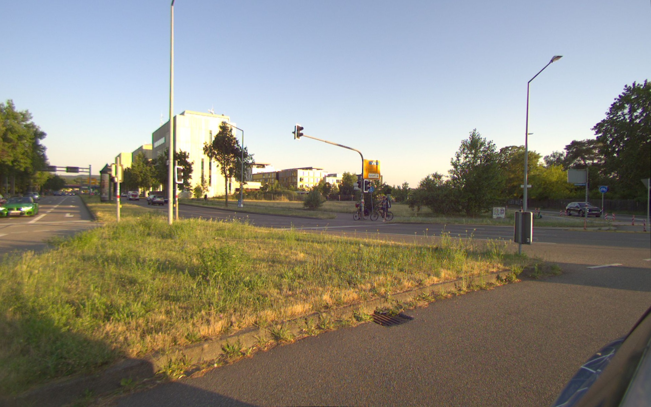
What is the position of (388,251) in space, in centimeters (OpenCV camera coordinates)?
(159, 116, 789)

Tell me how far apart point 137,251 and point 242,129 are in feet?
118

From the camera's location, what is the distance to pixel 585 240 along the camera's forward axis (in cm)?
1352

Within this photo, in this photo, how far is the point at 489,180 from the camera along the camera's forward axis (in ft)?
97.5

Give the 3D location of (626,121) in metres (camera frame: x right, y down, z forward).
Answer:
(44.99, -11.14, 49.66)

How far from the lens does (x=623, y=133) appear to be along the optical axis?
187 ft

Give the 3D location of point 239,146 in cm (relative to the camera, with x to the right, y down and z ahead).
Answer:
(-1085, -690, 4497)

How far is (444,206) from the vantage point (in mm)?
31956

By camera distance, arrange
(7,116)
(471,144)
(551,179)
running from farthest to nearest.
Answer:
(551,179) > (7,116) > (471,144)

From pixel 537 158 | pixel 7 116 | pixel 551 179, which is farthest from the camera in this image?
pixel 537 158

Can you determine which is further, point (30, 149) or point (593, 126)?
point (593, 126)

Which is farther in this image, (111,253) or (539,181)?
(539,181)

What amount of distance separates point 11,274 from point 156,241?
13.3ft

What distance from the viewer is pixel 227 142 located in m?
43.6

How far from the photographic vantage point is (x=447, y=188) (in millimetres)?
30414

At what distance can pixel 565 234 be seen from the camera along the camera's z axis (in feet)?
52.5

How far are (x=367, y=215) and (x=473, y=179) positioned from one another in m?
10.2

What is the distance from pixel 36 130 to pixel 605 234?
6406 cm

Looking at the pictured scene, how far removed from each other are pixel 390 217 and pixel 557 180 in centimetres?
5504

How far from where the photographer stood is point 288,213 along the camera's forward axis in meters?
31.6

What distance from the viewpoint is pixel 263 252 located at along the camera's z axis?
309 inches

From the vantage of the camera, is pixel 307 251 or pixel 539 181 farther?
pixel 539 181

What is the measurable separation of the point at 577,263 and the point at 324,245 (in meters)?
6.22
